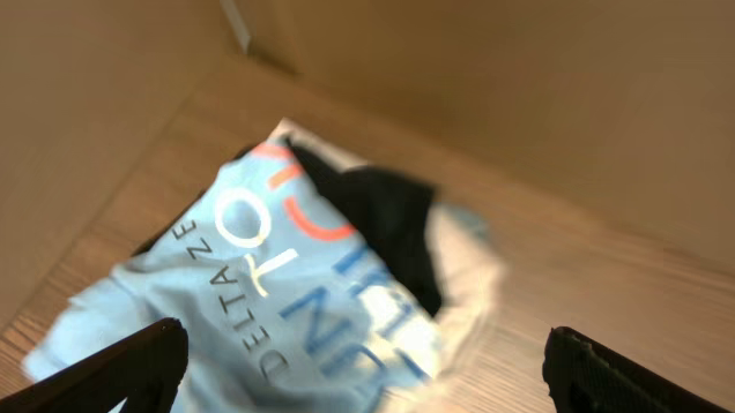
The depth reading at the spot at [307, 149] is 322mm.
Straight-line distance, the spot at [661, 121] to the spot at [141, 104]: 470mm.
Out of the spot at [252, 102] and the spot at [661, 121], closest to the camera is the spot at [661, 121].
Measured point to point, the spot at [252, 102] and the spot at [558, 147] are 351mm apart.
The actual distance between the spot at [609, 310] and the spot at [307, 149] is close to 348mm.
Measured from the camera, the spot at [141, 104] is 398mm away.
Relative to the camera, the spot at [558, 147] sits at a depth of 341mm.
